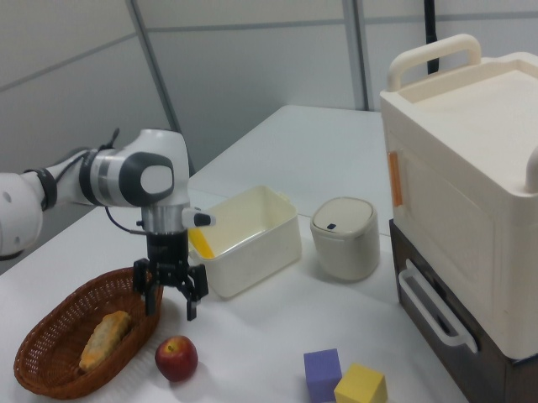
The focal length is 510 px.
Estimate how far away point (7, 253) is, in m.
0.627
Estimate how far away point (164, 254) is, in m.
0.907
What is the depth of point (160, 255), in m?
0.907
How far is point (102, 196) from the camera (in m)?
0.824
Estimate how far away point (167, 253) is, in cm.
90.7
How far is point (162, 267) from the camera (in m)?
0.940
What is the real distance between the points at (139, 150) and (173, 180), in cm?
8.6
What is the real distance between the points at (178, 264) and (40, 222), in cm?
31.2
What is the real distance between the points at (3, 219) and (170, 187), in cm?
29.8
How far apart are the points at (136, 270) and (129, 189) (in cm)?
22.7
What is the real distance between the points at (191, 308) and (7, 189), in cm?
41.7
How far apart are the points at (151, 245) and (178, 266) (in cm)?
6.2
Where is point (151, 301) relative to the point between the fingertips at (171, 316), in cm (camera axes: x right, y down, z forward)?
-3.9, -2.4, 1.3
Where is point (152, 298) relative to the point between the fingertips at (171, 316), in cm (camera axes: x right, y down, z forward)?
-3.8, -3.0, 1.5
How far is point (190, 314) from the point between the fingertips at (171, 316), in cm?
5.1
